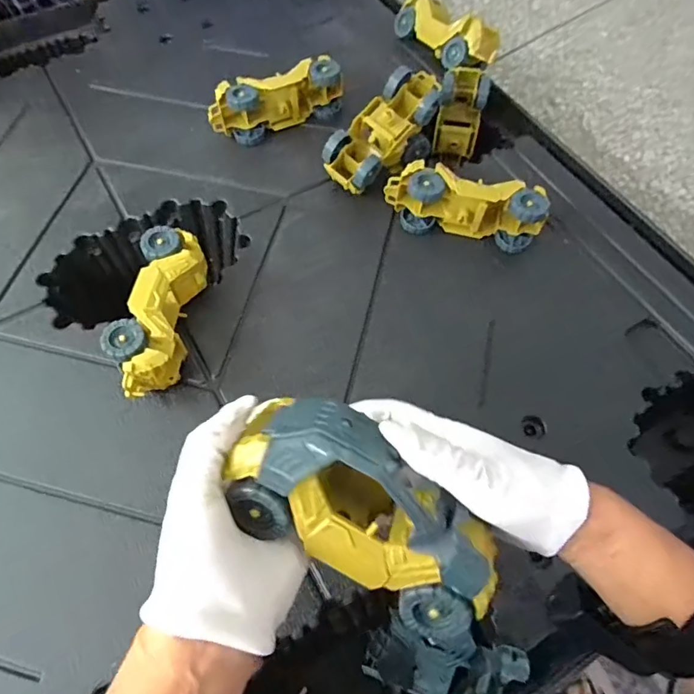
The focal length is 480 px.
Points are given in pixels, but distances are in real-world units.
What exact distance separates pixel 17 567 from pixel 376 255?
1.477 feet

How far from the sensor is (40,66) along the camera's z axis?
0.680 m

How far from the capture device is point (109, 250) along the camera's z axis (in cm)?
57.2

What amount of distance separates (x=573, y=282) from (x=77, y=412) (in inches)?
21.48

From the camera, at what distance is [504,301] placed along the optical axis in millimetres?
552

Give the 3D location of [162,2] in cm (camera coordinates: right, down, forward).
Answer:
(-28.6, -53.1, 75.0)

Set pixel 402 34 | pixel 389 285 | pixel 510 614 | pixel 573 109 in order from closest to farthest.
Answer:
pixel 510 614 → pixel 389 285 → pixel 402 34 → pixel 573 109

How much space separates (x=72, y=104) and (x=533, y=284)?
2.110 feet

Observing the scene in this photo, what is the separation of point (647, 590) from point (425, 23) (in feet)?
2.373

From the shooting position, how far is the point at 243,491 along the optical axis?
0.842 ft

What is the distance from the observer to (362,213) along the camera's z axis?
577mm

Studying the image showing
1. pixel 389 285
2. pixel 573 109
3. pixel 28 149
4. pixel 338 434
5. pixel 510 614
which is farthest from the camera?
pixel 573 109

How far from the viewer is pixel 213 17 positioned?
73.7 cm

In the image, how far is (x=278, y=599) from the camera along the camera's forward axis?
0.246 metres

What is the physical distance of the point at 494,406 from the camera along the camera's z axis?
0.481m

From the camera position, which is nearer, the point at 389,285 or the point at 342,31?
the point at 389,285

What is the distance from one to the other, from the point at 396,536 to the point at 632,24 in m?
1.097

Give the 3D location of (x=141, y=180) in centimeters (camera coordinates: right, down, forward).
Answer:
(-25.3, -20.5, 59.2)

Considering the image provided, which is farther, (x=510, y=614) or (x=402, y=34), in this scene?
(x=402, y=34)

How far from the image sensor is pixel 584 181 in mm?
612

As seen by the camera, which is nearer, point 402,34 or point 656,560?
point 656,560

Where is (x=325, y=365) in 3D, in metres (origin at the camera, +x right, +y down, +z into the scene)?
(-0.022, 0.019, 0.493)

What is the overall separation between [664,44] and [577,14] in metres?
0.171
